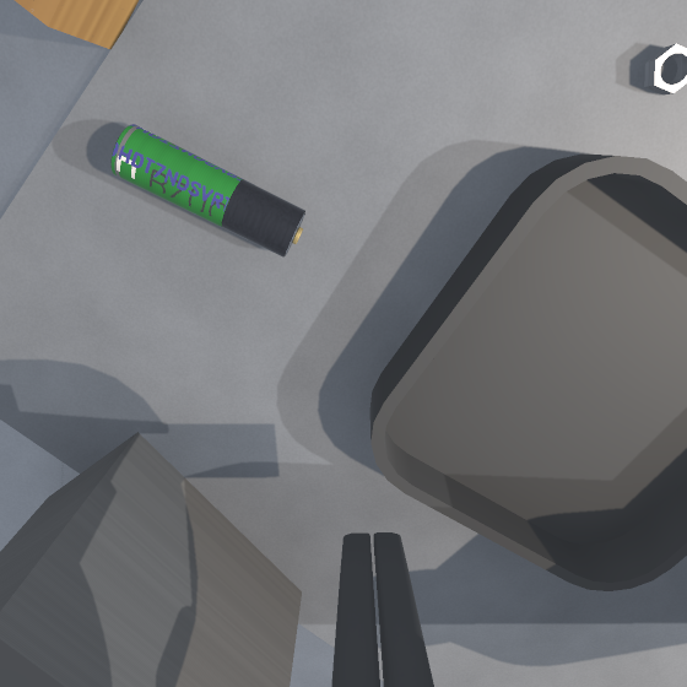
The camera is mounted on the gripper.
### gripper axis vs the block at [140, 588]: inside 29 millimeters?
No.

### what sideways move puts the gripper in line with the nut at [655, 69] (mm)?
70 millimeters to the right.

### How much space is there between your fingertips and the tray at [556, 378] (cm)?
About 7.7 centimeters.

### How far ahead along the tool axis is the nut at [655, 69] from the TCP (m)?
About 0.041 meters.

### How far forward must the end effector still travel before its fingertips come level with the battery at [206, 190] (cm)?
About 3.5 centimeters.

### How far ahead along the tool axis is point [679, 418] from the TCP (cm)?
About 4.1 centimeters.

